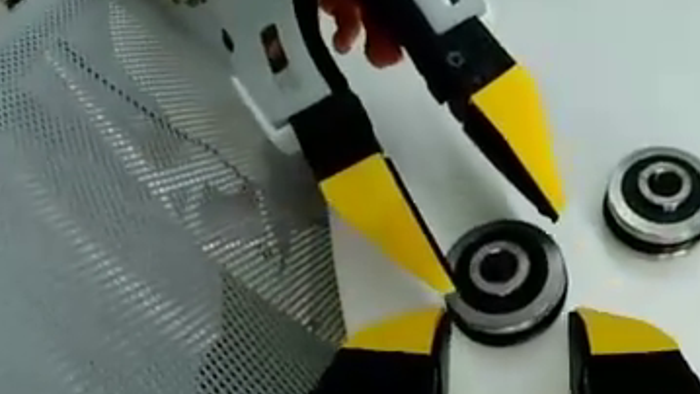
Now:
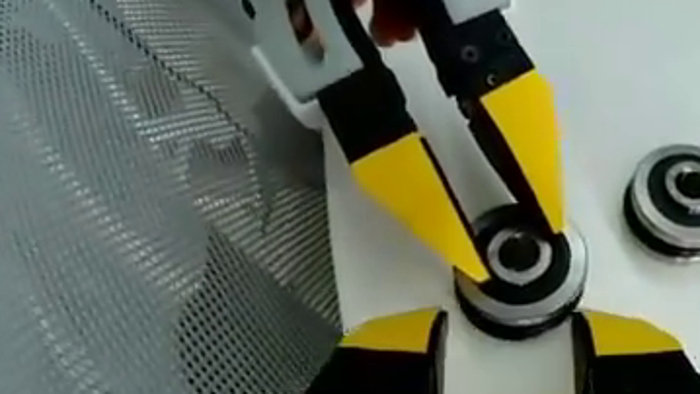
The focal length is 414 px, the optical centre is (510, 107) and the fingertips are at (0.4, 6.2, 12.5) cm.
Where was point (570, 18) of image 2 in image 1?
[549, 35]
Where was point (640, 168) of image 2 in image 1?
[614, 173]
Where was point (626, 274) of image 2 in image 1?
[610, 274]
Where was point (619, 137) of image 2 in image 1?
[596, 145]
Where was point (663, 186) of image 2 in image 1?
[637, 188]
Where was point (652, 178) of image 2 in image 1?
[625, 182]
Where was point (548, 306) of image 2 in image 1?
[531, 312]
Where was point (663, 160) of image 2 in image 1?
[636, 164]
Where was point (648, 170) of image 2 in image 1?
[621, 175]
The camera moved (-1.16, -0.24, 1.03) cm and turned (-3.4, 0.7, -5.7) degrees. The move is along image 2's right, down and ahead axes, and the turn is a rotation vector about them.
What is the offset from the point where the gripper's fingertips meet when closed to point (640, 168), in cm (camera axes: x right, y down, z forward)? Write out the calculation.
In image 1: (614, 173)
Lens distortion: too large to triangulate
Estimated depth ≈ 14.3 cm
Right of the camera ≈ 4.7 cm
Down from the camera ≈ 2.2 cm
From the fingertips = (right, down, depth) - fingertips = (4.7, 2.2, 14.3) - (0.4, 6.2, 12.5) = (4.3, -4.0, 1.8) cm
Between the fingers? no
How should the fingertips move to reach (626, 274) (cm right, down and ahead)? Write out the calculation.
In image 1: (610, 274)
Lens distortion: too large to triangulate
Estimated depth ≈ 13.2 cm
Right of the camera ≈ 4.0 cm
Down from the camera ≈ 5.8 cm
From the fingertips = (right, down, depth) - fingertips = (4.0, 5.8, 13.2) - (0.4, 6.2, 12.5) = (3.6, -0.4, 0.7) cm
Between the fingers? maybe
